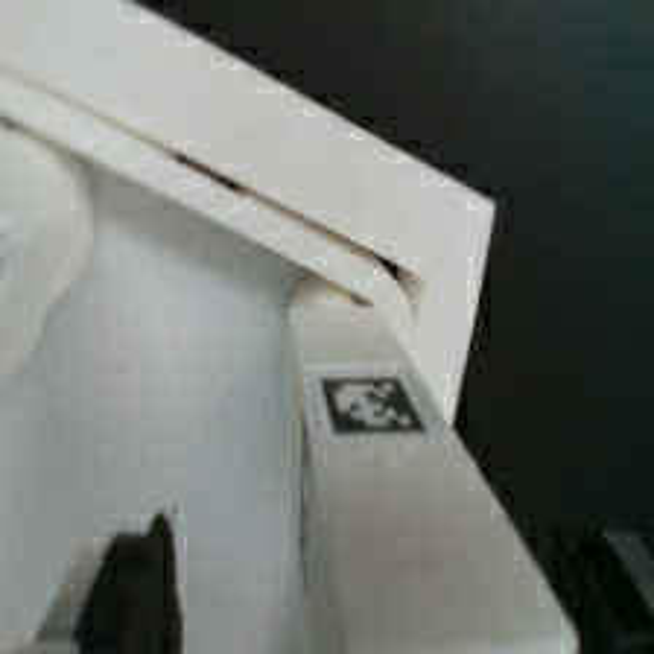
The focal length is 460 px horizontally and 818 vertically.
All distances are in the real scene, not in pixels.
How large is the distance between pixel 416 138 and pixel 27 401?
6.11 inches

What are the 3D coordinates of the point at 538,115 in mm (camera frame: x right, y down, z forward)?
(83, -47, 186)

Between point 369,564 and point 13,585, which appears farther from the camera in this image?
point 13,585

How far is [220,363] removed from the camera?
17.9 cm

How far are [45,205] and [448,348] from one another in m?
0.13

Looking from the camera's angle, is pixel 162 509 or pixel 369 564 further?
pixel 162 509

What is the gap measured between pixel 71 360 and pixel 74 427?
0.01 metres

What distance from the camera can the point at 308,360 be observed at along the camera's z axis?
0.409 feet

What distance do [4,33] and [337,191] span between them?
0.10 m

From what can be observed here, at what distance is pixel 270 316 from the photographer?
179mm

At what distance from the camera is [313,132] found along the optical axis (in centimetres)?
14.7

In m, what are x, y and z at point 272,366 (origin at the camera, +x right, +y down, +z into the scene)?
(-0.023, 0.010, 0.182)

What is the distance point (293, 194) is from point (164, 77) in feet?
0.14

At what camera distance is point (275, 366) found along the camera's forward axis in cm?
18.2

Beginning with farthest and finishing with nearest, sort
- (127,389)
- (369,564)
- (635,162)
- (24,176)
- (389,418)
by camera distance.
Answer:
(635,162), (127,389), (24,176), (389,418), (369,564)

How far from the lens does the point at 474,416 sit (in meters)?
0.20

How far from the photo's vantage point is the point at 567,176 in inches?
7.55

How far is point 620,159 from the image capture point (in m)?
0.19

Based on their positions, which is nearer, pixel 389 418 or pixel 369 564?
pixel 369 564

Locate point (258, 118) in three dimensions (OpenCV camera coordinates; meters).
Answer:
(-0.023, -0.036, 0.144)

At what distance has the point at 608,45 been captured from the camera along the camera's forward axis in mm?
187

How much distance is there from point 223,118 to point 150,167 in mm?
24

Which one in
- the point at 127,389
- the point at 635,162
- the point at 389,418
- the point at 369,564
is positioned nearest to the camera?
the point at 369,564
